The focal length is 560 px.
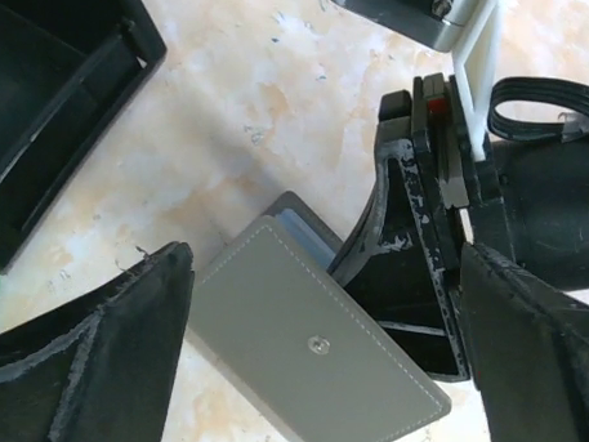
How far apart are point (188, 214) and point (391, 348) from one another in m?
0.120

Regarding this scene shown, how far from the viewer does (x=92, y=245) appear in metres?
0.251

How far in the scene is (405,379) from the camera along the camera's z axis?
203 mm

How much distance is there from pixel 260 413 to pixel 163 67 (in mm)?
176

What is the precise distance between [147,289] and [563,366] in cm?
7.8

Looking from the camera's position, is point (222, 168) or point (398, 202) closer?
point (398, 202)

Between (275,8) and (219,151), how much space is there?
0.100 meters

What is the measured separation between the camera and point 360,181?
0.310 metres

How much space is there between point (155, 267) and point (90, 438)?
43 millimetres

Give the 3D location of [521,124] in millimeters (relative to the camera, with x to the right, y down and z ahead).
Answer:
(74, -32, 176)

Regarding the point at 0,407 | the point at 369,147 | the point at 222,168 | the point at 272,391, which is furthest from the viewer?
the point at 369,147

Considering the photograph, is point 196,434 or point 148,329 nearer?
point 148,329

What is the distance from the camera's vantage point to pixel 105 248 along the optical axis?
0.253 meters

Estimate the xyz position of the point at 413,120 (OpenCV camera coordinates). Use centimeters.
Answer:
(3.7, -3.2, 17.1)

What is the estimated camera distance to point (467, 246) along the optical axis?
0.462 feet

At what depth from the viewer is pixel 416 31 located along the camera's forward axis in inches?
5.98

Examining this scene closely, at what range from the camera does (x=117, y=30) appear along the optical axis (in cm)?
23.4

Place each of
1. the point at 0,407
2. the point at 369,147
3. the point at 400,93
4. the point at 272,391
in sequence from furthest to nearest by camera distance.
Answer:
the point at 369,147, the point at 272,391, the point at 400,93, the point at 0,407

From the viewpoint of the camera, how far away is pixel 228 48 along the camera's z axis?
302mm

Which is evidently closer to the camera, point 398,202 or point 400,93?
point 398,202

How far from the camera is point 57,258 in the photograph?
245mm

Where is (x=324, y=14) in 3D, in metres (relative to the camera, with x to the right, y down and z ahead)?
(0.018, -0.126, 0.332)

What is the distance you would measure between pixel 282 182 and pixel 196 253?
0.059 meters
